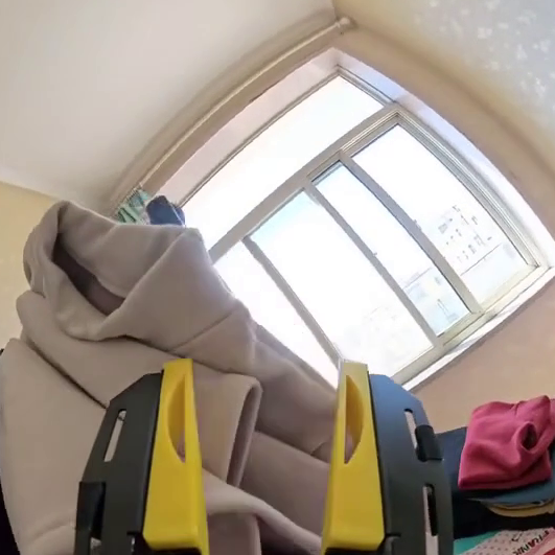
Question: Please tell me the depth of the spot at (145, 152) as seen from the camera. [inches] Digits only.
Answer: 91.7

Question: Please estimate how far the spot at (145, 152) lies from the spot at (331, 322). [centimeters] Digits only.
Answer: 206.4

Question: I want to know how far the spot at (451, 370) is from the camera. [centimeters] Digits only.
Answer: 130.2

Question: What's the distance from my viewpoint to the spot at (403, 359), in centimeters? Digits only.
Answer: 160.3

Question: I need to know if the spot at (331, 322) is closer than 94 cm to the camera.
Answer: no

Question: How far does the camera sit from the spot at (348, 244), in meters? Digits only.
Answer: 1.928

